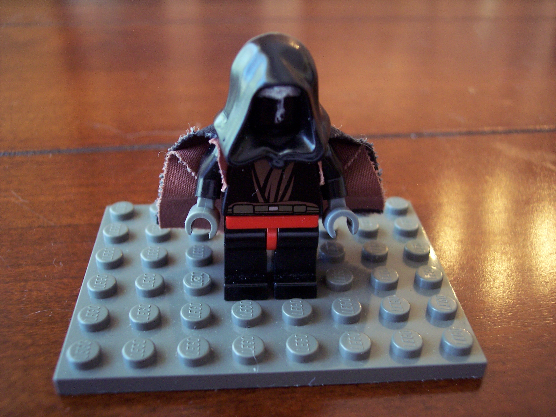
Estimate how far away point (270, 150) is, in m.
0.090
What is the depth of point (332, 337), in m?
0.108
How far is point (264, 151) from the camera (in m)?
0.090
